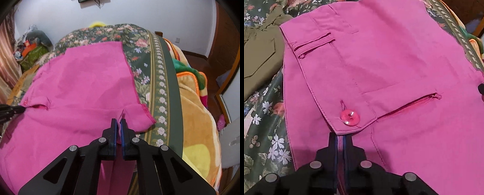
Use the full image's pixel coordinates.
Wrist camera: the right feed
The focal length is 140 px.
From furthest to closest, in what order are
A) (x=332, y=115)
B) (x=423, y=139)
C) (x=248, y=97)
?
(x=248, y=97) → (x=423, y=139) → (x=332, y=115)

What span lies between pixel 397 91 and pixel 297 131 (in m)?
0.10

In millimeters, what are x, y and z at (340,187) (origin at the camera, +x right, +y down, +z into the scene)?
(-15, 65, 88)

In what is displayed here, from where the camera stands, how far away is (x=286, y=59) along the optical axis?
0.14 metres

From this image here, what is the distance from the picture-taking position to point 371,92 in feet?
0.46

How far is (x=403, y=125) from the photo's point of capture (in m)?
0.14

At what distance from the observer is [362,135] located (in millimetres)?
119

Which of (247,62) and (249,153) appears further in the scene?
(247,62)

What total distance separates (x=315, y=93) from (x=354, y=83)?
1.50 inches

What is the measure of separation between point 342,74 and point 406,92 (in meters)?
0.07

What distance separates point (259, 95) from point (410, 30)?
0.27m

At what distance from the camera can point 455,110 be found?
0.16 metres

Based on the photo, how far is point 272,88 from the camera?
135mm

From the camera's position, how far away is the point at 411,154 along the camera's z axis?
12.5cm

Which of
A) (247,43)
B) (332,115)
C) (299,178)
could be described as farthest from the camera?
(247,43)

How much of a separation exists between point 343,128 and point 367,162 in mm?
40

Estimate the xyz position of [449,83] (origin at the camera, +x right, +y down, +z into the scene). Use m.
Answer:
(0.125, -0.020, 0.181)

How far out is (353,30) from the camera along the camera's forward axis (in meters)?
0.17

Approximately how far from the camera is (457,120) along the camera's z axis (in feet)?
0.51

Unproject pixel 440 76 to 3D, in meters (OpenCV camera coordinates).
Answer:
(0.111, -0.029, 0.183)

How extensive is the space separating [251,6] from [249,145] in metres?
0.42

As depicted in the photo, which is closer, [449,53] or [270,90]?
[270,90]

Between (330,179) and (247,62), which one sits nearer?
(330,179)
